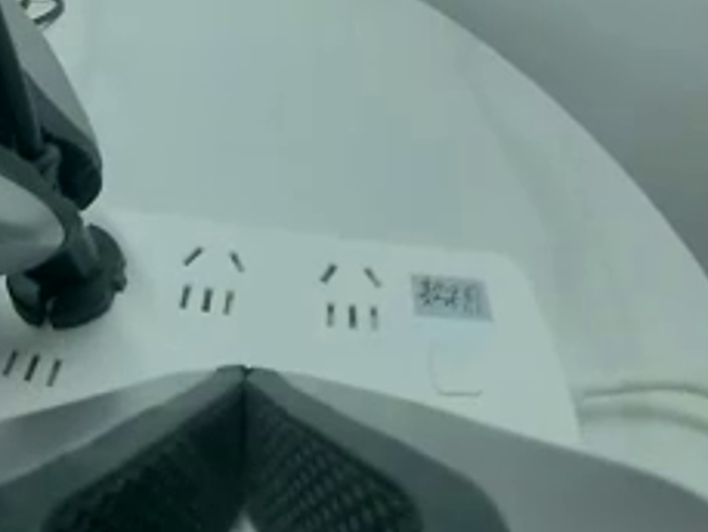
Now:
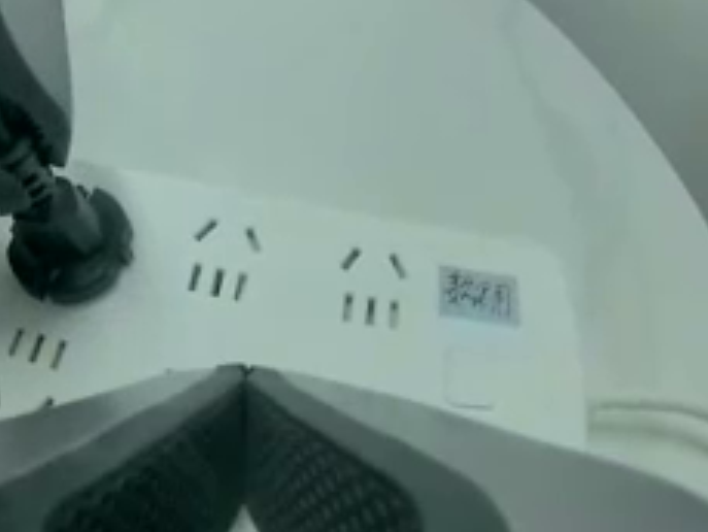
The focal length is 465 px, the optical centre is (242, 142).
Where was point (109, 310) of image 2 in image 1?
[103, 330]
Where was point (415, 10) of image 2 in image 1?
[378, 56]
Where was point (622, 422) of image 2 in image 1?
[611, 406]
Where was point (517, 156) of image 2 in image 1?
[481, 179]
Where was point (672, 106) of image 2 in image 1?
[629, 129]
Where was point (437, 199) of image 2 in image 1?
[408, 221]
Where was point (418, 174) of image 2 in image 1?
[389, 200]
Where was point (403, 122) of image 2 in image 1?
[372, 155]
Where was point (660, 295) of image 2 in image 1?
[630, 294]
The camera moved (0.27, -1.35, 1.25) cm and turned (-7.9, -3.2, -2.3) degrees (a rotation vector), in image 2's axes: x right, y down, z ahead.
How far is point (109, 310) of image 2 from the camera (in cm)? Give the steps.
In image 1: (103, 330)
Lens distortion: too large to triangulate
Estimated depth ≈ 12.7 cm
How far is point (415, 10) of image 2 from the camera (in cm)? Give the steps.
In image 1: (378, 56)
Lens distortion: too large to triangulate
Estimated depth ≈ 32.1 cm
